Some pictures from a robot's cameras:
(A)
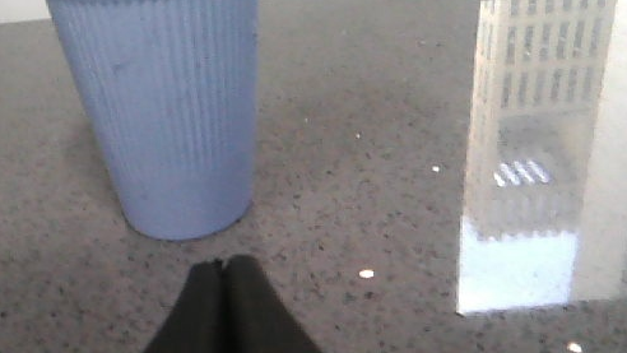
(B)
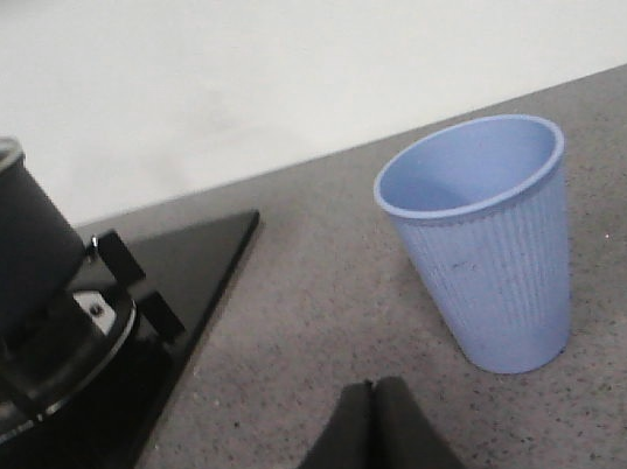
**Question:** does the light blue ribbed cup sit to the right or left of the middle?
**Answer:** right

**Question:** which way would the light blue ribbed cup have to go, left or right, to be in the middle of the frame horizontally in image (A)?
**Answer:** right

